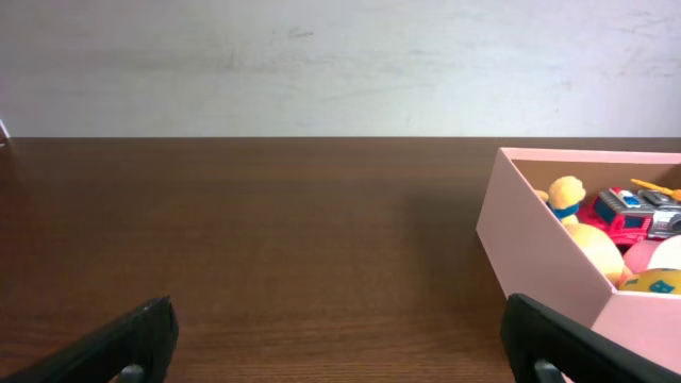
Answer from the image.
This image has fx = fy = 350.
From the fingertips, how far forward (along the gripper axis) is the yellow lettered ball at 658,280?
126 millimetres

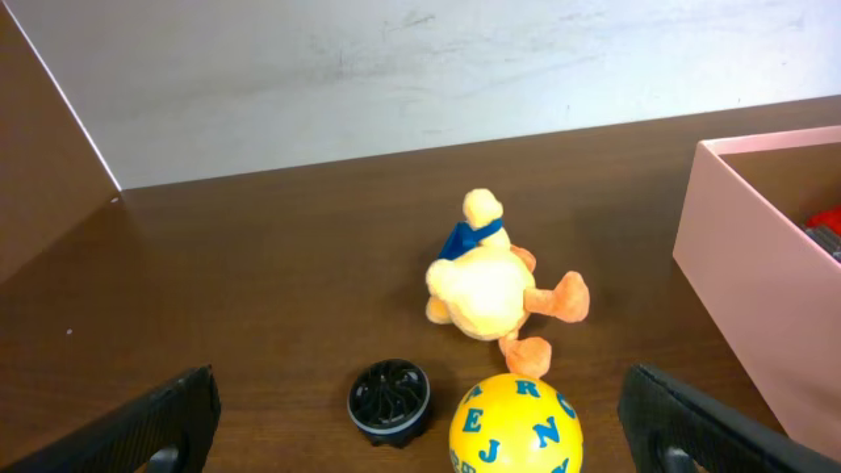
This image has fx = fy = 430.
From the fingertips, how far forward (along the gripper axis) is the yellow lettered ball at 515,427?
74 millimetres

